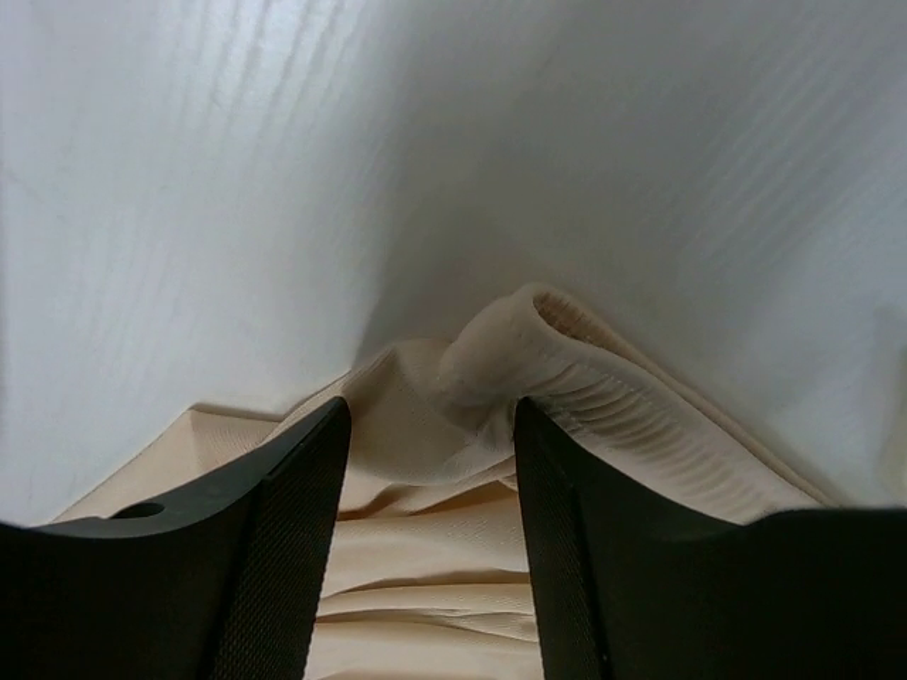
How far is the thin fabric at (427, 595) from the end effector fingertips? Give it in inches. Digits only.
3.9

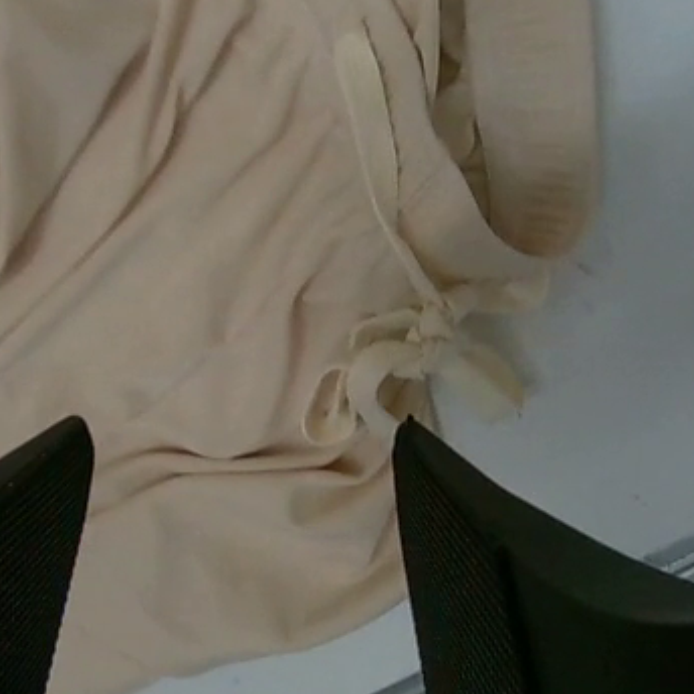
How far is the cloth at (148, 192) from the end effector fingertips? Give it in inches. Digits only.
6.2

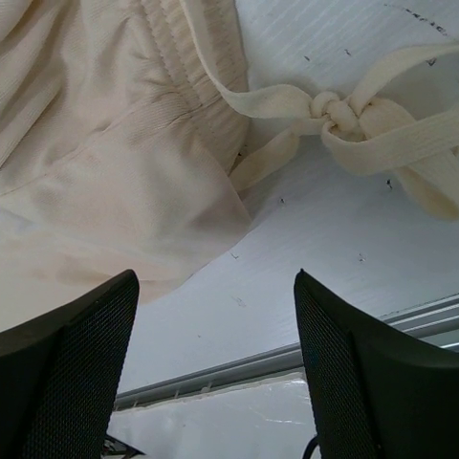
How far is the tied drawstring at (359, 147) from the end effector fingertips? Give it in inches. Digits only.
2.8

